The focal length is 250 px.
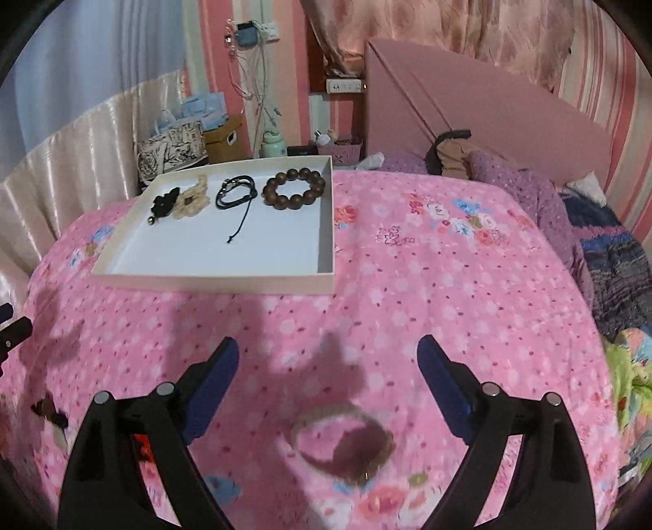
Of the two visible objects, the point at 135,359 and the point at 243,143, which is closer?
the point at 135,359

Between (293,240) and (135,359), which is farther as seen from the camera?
(293,240)

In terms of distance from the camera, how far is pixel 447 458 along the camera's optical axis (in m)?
0.137

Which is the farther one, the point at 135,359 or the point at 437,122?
the point at 437,122

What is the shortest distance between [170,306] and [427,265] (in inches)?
11.24

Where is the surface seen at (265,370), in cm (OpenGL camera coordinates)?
(-5.2, -8.8, -19.7)

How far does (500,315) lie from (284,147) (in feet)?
3.426

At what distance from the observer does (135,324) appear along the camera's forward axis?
219 mm

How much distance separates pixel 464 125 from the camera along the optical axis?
0.843 metres

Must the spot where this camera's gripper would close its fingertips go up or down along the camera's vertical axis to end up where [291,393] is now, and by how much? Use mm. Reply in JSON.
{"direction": "down", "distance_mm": 65}

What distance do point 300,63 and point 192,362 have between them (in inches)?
42.55

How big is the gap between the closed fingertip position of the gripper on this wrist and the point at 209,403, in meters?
0.071

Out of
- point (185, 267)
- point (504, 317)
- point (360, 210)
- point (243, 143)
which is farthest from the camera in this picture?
point (243, 143)

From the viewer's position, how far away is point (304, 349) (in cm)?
21.0

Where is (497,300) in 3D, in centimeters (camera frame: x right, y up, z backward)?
(18.5, -3.6, -22.5)

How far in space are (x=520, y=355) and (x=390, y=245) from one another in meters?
0.189

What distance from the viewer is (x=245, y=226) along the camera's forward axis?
31.2 centimetres

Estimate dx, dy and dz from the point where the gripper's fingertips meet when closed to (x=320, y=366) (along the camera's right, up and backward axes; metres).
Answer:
(-0.006, -0.046, -0.070)

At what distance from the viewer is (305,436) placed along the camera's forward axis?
161 millimetres

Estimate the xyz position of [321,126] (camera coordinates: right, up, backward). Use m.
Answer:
(-0.023, 0.634, -0.998)

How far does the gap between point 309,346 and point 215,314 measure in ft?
0.331

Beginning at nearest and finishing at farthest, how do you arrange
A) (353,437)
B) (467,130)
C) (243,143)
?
(353,437)
(467,130)
(243,143)

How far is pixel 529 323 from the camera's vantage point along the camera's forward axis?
20.4 cm

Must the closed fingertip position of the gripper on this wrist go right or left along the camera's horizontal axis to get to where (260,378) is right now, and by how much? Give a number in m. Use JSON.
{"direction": "left", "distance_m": 0.057}

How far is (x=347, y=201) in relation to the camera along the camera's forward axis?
336mm

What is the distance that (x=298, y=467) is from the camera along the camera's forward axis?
0.470 feet

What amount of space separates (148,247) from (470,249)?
1.424 ft
